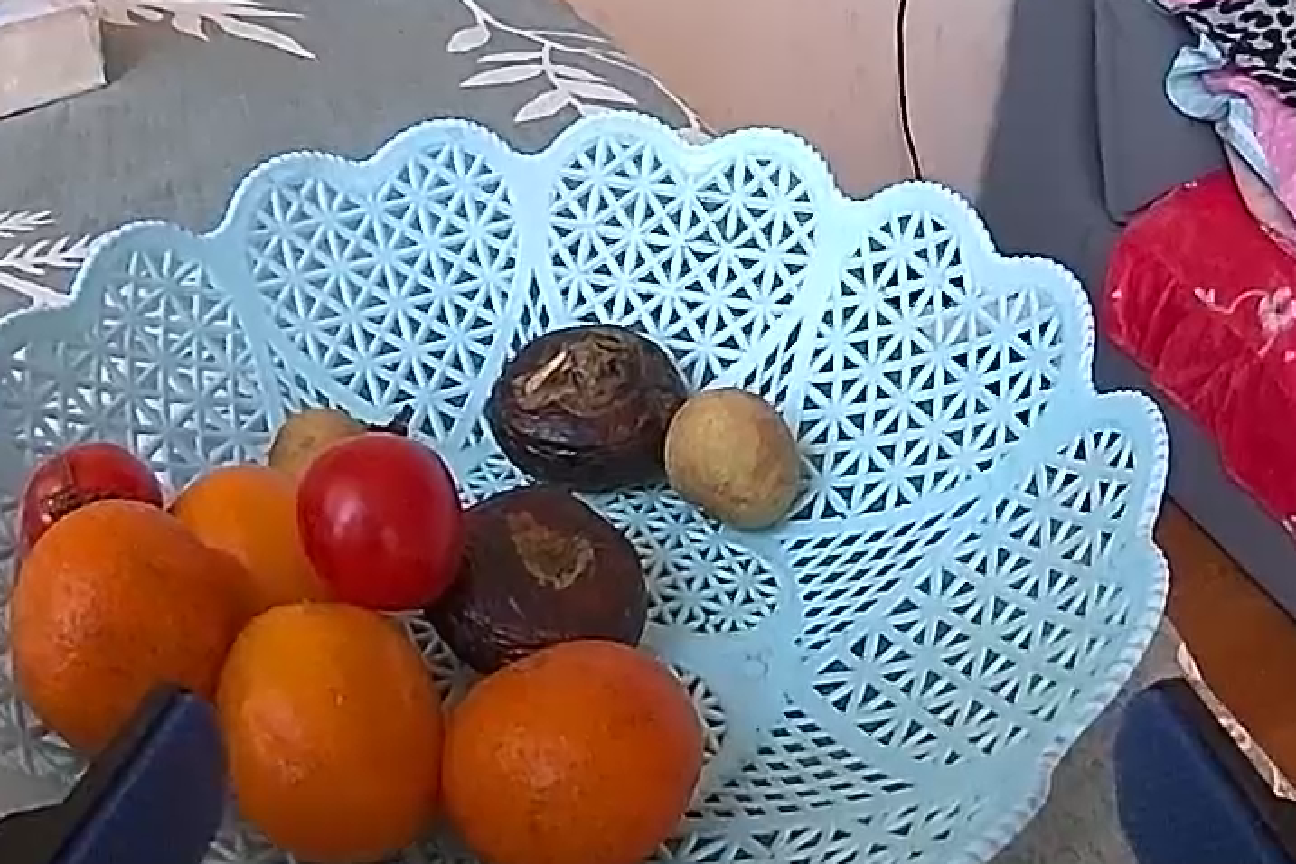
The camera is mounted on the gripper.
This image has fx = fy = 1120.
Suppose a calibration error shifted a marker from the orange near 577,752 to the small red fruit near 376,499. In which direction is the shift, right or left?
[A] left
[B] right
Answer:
A
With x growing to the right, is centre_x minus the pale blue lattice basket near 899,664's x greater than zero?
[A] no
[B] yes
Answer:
A
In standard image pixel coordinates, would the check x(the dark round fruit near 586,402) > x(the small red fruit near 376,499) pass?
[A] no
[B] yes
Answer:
B
